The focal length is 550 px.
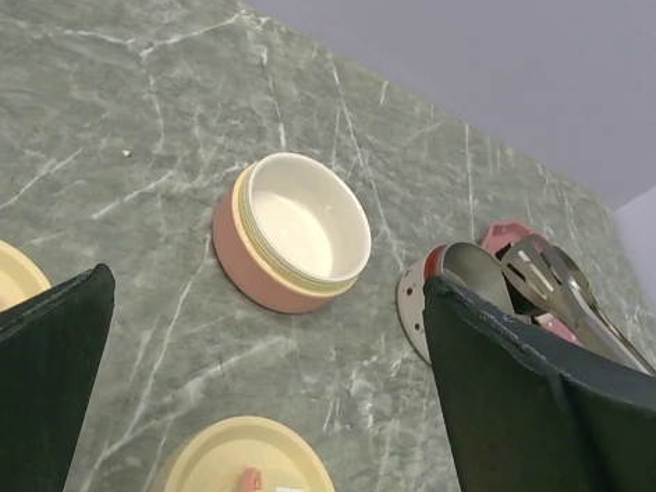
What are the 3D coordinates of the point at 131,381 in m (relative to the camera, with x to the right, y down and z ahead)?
(-0.116, 0.080, 0.318)

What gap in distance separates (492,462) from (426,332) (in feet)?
0.160

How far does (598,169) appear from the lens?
2.934 feet

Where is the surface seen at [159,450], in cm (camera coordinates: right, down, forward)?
(-9.6, 11.7, 30.9)

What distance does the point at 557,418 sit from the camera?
79mm

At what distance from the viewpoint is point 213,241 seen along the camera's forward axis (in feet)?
1.305

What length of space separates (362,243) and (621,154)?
63.3 cm

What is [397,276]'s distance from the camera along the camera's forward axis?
0.515 meters

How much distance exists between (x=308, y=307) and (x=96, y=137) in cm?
19.9

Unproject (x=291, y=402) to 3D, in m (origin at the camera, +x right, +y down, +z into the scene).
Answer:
(-0.026, 0.107, 0.379)

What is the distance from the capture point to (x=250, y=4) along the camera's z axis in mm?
600

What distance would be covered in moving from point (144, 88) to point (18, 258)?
0.203 metres

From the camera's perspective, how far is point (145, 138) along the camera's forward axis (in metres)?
0.413

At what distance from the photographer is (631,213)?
3.159ft

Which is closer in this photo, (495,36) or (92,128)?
(92,128)

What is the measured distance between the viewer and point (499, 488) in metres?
0.100

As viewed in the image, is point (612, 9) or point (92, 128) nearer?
point (92, 128)

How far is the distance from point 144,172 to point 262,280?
0.123 meters

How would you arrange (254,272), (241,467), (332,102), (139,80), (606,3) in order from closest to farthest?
(241,467)
(254,272)
(139,80)
(332,102)
(606,3)

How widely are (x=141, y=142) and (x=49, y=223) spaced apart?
0.346 ft

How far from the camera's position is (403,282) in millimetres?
496

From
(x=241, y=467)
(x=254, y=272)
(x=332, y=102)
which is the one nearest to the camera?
(x=241, y=467)
